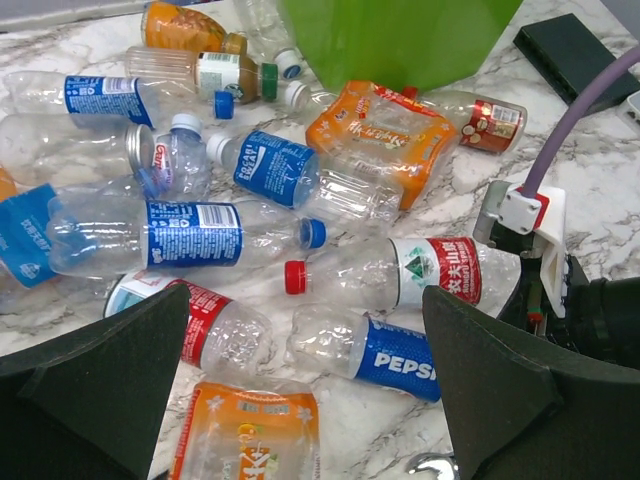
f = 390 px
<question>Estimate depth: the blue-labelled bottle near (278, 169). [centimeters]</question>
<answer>38.2 centimeters</answer>
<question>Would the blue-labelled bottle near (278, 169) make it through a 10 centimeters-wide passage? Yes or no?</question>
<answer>Yes</answer>
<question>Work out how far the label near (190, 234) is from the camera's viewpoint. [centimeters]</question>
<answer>31.8 centimeters</answer>
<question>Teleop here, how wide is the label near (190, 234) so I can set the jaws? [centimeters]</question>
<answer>5.3 centimeters</answer>
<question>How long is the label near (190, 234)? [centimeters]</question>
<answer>7.5 centimeters</answer>
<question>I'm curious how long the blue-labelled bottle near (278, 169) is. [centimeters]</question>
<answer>21.3 centimeters</answer>
